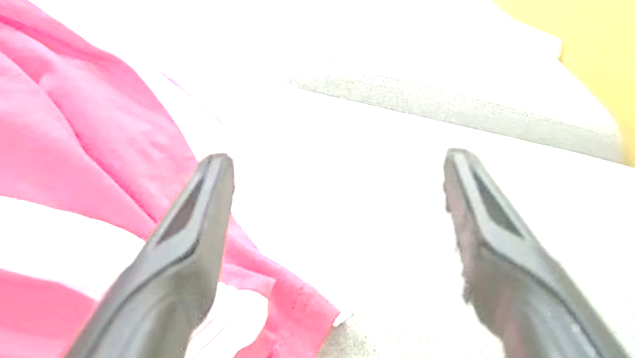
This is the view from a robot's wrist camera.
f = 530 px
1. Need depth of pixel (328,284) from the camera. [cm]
about 24.2 centimetres
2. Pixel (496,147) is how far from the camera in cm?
about 48.3 centimetres
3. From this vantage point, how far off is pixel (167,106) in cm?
about 25.0 centimetres
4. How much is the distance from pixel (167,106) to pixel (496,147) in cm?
about 33.0 centimetres
